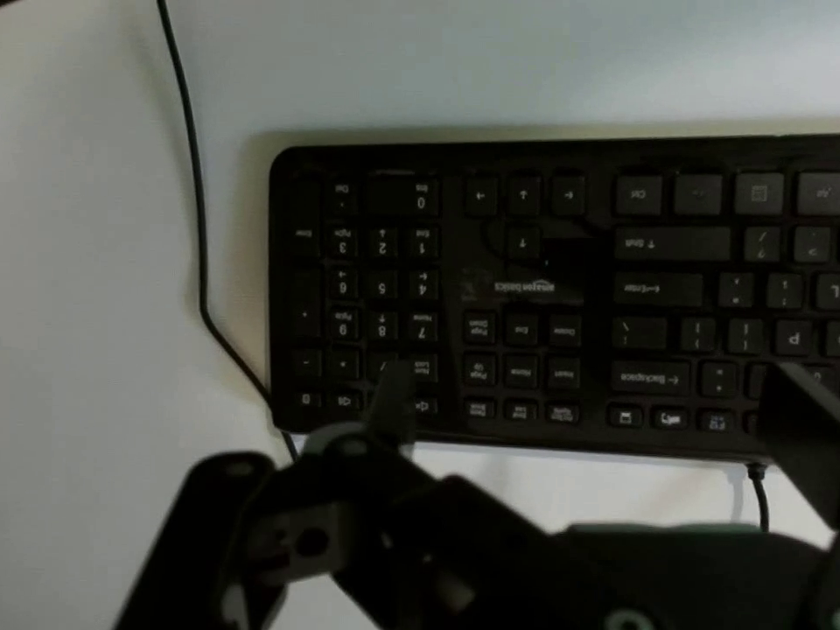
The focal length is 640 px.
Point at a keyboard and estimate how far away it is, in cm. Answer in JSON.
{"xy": [587, 276], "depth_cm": 27.9}
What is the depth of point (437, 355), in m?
0.294
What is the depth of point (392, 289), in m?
0.294
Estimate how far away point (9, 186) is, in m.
0.349
